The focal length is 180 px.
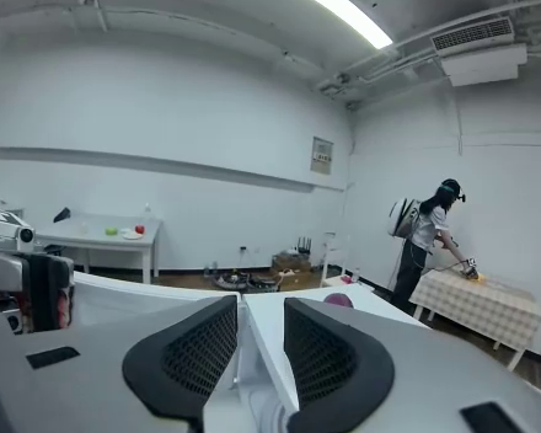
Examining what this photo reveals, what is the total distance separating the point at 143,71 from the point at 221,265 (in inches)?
109.18

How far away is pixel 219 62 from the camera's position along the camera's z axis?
6.456 ft

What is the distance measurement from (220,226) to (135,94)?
2.014 meters

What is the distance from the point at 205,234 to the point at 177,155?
1.081 meters

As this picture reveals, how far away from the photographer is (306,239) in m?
3.204

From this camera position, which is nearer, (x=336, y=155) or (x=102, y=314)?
(x=102, y=314)

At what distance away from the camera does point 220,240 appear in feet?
8.235

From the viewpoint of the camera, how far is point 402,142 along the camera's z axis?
238.8cm

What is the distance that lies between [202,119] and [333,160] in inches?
88.67

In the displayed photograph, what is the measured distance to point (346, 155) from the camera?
324.1 cm

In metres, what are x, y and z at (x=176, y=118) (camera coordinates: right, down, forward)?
(-1.122, -1.178, 1.903)

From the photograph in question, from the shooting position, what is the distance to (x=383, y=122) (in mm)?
2629

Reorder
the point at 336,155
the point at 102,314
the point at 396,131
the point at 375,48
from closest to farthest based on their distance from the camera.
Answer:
the point at 102,314 < the point at 375,48 < the point at 396,131 < the point at 336,155

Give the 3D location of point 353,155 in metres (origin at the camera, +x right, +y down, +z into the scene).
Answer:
(1.541, -1.104, 3.200)

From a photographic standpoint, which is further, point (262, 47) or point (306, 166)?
point (306, 166)

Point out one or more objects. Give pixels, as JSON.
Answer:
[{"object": "eggplant", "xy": [338, 299]}]

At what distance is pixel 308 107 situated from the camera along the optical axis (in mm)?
2711

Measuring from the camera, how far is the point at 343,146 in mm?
3180
